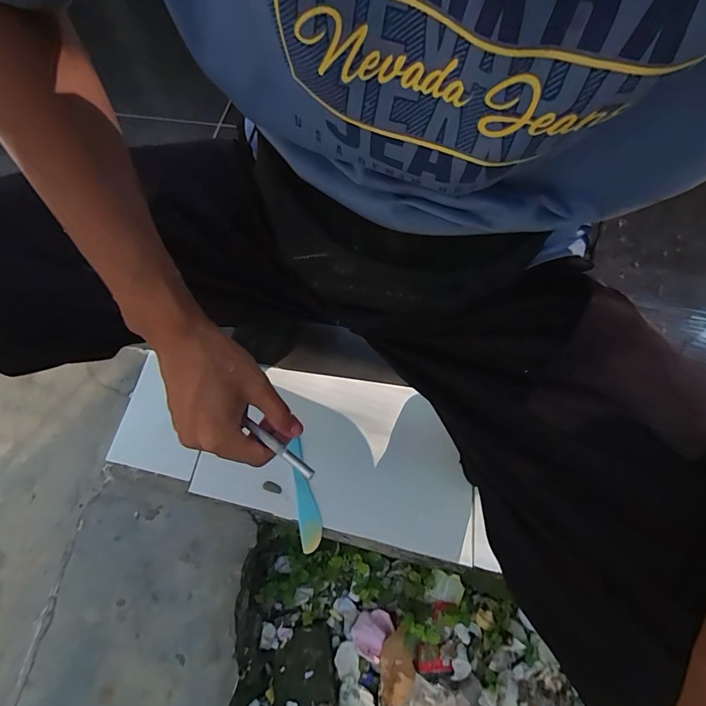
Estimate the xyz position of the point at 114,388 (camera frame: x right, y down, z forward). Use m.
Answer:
(-0.377, 0.056, 0.654)

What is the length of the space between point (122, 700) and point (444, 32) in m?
0.694

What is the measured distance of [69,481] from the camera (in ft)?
1.954

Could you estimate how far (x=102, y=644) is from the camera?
0.506 meters

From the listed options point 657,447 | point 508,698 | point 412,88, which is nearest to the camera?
point 412,88

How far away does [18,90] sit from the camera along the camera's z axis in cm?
23.7

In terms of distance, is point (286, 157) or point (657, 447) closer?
point (657, 447)

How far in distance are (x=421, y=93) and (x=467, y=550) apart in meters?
0.542

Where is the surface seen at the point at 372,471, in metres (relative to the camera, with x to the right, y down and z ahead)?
(0.032, 0.200, 0.698)

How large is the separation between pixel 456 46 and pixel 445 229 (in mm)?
135

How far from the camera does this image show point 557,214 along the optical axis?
0.288 metres

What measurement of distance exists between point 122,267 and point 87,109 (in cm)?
10.2

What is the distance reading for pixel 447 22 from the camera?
164mm

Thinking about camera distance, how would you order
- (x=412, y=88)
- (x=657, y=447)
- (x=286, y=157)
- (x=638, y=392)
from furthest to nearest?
(x=286, y=157) → (x=638, y=392) → (x=657, y=447) → (x=412, y=88)

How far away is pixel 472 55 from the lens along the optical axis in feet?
0.545

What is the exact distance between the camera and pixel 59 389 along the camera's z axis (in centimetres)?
64.6

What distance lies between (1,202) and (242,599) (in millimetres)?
529

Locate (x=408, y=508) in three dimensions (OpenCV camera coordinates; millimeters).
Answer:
(86, 240, 640)

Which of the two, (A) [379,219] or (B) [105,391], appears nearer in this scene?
(A) [379,219]

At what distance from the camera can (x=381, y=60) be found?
18.7cm

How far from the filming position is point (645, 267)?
78.7 centimetres

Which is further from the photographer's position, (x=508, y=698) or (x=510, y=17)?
(x=508, y=698)

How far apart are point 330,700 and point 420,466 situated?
0.341 m
